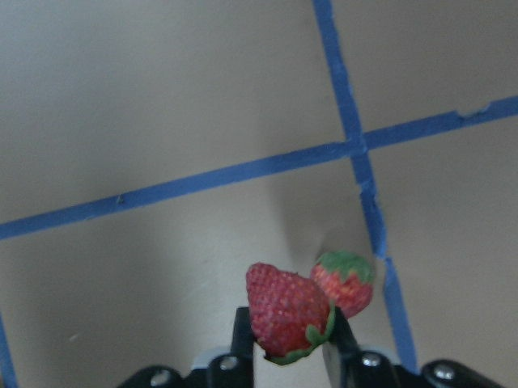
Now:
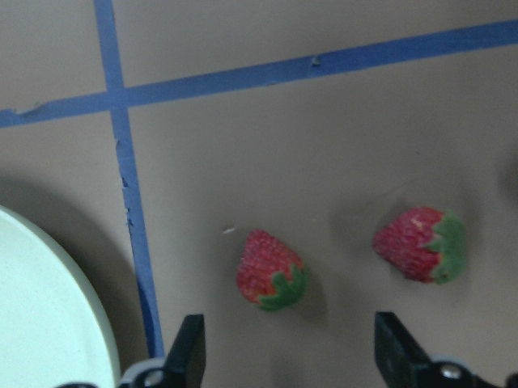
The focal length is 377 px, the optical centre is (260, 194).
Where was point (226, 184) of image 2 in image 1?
[65, 300]
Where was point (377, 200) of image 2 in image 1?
[182, 302]
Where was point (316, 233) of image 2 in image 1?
[140, 334]
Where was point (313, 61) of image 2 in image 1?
[118, 199]
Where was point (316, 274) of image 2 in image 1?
hidden
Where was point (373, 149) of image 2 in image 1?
[173, 262]
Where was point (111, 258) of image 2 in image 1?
out of view
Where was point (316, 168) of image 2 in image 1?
[133, 281]
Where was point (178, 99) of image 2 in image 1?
[21, 235]
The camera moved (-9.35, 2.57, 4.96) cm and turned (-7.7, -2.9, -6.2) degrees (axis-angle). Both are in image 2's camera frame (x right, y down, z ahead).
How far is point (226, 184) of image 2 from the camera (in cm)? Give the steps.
Same point in image 1: (65, 300)
Lens distortion: small
With the camera's turn undone = (65, 300) rotated by (7.7, 2.9, 6.2) degrees = (86, 226)
Disparity in x = 86 - 226 = -140 px
Pixels from centre = 86 - 260 = -174 px
Depth = (focal length * move right - pixels from centre * move ahead) / disparity = (377 * (-9.35) - (-174) * 4.96) / (-140) = (-3524.95 - (-863.04)) / (-140) = -2661.91 / (-140) = 19.0 cm
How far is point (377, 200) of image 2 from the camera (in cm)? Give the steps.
Same point in image 1: (182, 302)
Lens distortion: small
With the camera's turn undone = (182, 302) rotated by (7.7, 2.9, 6.2) degrees = (195, 241)
Disparity in x = 195 - 377 = -182 px
Pixels from centre = 195 - 260 = -65 px
Depth = (focal length * move right - pixels from centre * move ahead) / disparity = (377 * (-9.35) - (-65) * 4.96) / (-182) = (-3524.95 - (-322.4)) / (-182) = -3202.55 / (-182) = 17.6 cm
